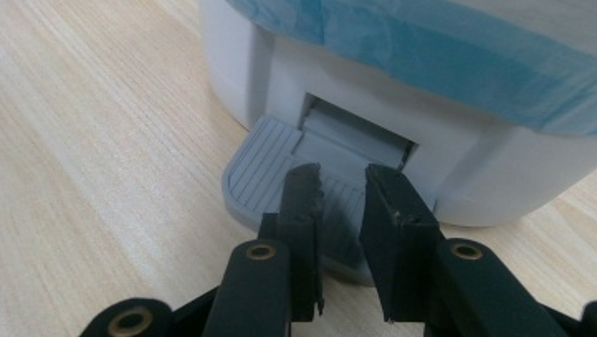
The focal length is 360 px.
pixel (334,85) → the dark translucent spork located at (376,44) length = not in the image
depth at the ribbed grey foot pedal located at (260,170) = 10.1 centimeters
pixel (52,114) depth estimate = 13.7 centimeters
